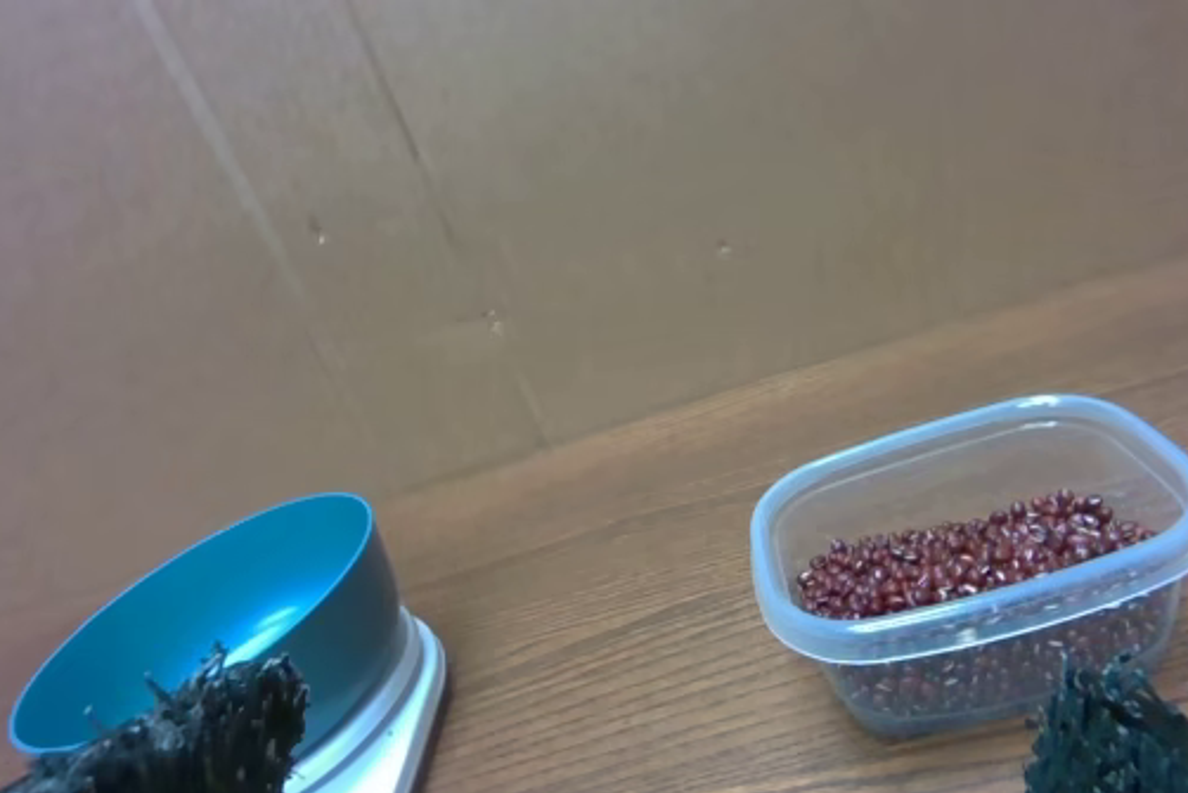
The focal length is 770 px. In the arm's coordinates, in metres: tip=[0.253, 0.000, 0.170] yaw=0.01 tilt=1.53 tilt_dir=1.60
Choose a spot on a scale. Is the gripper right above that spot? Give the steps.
Scale: pixel (349, 789)
Where the gripper would land: below the picture
Error right in the picture ≈ -0.211 m
Error up in the picture ≈ 0.158 m
Picture right, in the arm's axes = (cos(yaw), sin(yaw)) = (cos(0.01), sin(0.01)) = (1.000, 0.010)
Picture up, in the arm's axes = (-sin(yaw), cos(yaw)) = (-0.010, 1.000)
Move = error right × picture right + error up × picture up = -0.211 × (1.000, 0.010) + 0.158 × (-0.010, 1.000) = (-0.213, 0.156) m
New position = tip + move = (0.253, 0.000) + (-0.213, 0.156) = (0.040, 0.156) m
Distance to move = √((-0.213)² + 0.156²) = 0.264 m
Lined up (within 0.02 m)? 0.264 ≥ 0.02, so no
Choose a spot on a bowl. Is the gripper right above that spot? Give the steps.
Bowl: pixel (938, 666)
Where the gripper would land: below the picture
Error right in the picture ≈ 0.045 m
Error up in the picture ≈ 0.127 m
Picture right, in the arm's axes = (cos(yaw), sin(yaw)) = (cos(0.01), sin(0.01)) = (1.000, 0.010)
Picture up, in the arm's axes = (-sin(yaw), cos(yaw)) = (-0.010, 1.000)
Move = error right × picture right + error up × picture up = 0.045 × (1.000, 0.010) + 0.127 × (-0.010, 1.000) = (0.044, 0.127) m
New position = tip + move = (0.253, 0.000) + (0.044, 0.127) = (0.297, 0.127) m
Distance to move = √(0.044² + 0.127²) = 0.134 m
Lined up (within 0.02 m)? 0.134 ≥ 0.02, so no
